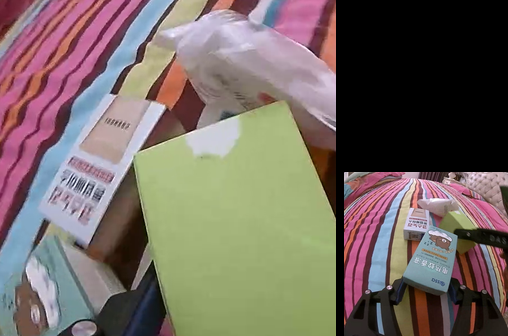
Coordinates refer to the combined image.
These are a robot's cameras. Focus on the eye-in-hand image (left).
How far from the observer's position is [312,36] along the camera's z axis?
197mm

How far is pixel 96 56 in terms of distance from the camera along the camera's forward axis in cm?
29.6

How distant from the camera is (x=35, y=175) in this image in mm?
247

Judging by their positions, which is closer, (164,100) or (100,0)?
(164,100)

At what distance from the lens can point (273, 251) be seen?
91 mm

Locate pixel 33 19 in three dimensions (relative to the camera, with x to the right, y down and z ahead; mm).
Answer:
(-208, -208, 446)

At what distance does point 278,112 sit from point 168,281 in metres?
0.064

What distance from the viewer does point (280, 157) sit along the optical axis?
102 millimetres

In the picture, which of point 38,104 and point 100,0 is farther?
point 100,0

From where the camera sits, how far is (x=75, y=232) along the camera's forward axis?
0.531ft

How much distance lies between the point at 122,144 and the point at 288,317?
0.118m

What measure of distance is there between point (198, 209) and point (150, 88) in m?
0.147

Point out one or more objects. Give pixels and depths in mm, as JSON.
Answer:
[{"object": "lime-green box", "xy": [251, 243], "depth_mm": 95}]

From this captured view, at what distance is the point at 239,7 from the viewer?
0.243 meters

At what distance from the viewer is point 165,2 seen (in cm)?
29.4

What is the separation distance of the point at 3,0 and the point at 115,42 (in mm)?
338

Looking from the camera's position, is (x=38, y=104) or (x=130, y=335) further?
(x=38, y=104)

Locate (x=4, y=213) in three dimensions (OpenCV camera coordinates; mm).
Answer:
(-128, 33, 245)
